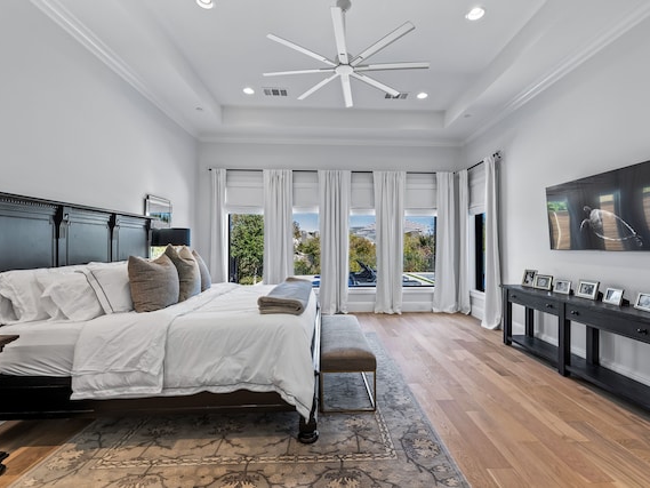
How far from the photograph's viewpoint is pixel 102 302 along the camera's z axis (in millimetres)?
2490

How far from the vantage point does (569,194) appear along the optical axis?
3451mm

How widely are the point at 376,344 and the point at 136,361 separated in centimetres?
280

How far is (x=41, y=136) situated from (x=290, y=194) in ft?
11.9

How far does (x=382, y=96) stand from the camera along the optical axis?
5.01m

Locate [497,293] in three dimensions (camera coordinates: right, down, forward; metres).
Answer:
(2.59, 0.74, 4.89)

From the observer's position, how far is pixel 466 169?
231 inches

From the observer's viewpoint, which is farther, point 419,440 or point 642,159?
point 642,159

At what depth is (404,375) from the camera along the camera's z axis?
10.6ft

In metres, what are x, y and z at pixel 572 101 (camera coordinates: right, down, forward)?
(2.70, -1.55, 3.51)

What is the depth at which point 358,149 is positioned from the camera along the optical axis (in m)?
6.17

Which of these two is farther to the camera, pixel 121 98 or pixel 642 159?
pixel 121 98

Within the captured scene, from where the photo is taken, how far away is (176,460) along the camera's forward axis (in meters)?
2.02

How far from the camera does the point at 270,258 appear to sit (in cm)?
600

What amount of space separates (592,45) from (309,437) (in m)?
4.29

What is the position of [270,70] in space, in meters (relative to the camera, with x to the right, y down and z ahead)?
(-0.70, -2.26, 4.37)

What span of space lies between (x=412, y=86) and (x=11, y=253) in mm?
4713

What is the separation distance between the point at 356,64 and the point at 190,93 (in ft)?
7.52

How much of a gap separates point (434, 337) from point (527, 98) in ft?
11.0

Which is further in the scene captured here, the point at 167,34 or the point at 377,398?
the point at 167,34

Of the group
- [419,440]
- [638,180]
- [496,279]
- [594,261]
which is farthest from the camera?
[496,279]

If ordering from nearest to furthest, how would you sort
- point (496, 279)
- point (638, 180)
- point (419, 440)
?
1. point (419, 440)
2. point (638, 180)
3. point (496, 279)

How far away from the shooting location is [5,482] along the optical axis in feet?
6.11
